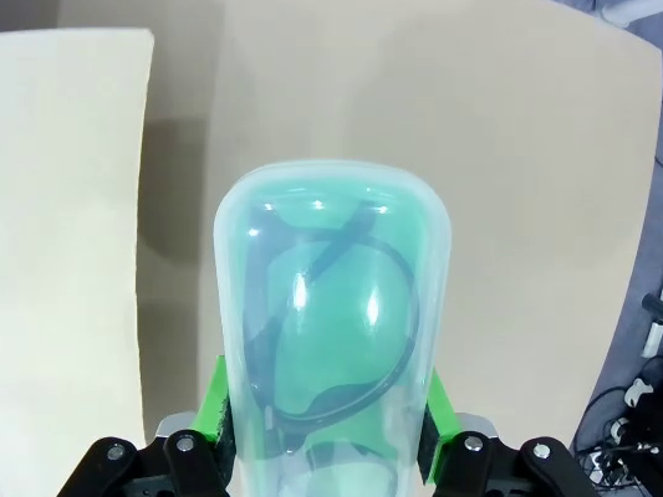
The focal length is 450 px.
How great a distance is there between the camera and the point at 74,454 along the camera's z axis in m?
0.239

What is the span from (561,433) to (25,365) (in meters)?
0.407

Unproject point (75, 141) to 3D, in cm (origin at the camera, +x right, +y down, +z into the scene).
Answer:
(-12.9, -5.5, 19.7)

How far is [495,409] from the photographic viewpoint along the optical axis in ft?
1.055

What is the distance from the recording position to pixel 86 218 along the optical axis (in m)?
0.208

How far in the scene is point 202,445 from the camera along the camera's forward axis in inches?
3.88

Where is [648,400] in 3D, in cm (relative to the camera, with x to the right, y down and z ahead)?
(103.2, 48.6, 114.6)

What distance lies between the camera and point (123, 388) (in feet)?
0.773

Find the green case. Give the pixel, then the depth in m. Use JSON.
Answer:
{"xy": [330, 369], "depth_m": 0.114}

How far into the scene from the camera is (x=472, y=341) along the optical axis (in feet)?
1.006

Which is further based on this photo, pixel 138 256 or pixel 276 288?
pixel 138 256

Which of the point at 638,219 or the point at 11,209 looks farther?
the point at 638,219

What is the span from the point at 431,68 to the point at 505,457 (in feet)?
0.760

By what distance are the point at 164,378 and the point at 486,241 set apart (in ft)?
0.823

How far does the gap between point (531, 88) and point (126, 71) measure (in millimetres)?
242

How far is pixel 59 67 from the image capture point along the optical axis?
185mm

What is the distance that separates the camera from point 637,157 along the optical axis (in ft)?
0.895

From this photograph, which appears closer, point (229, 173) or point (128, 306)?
point (128, 306)
